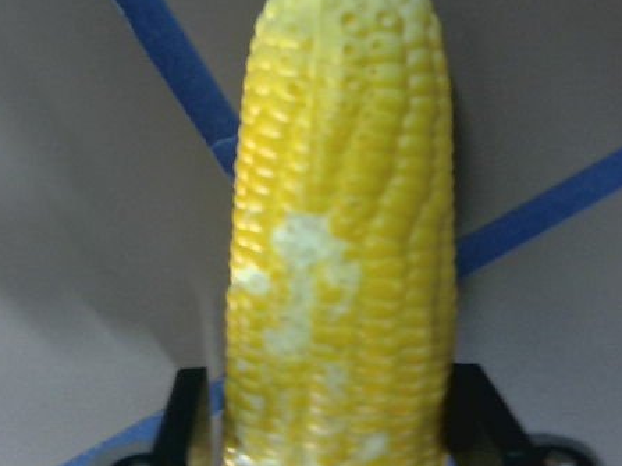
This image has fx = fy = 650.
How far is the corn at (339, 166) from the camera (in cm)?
13.1
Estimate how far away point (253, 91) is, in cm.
12.6
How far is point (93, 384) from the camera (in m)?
0.177
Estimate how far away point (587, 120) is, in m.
0.164
